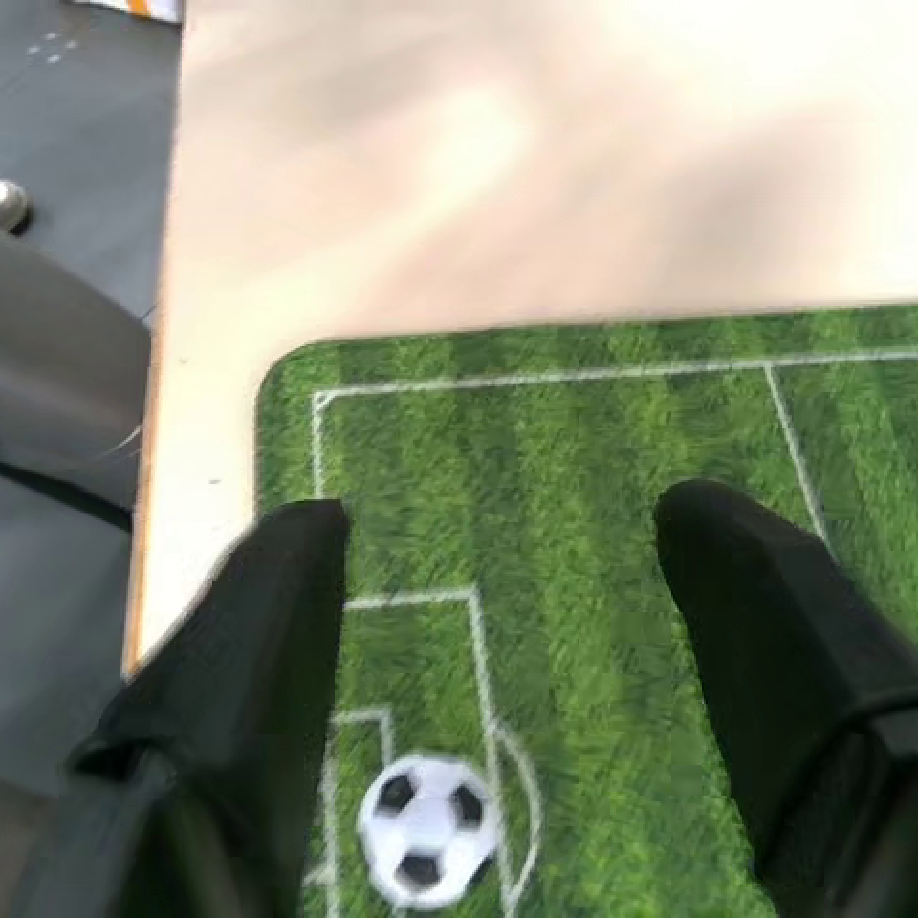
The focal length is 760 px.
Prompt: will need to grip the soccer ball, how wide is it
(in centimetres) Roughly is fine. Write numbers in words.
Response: Three centimetres

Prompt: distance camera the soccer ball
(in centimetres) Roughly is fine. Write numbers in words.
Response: Fourteen centimetres

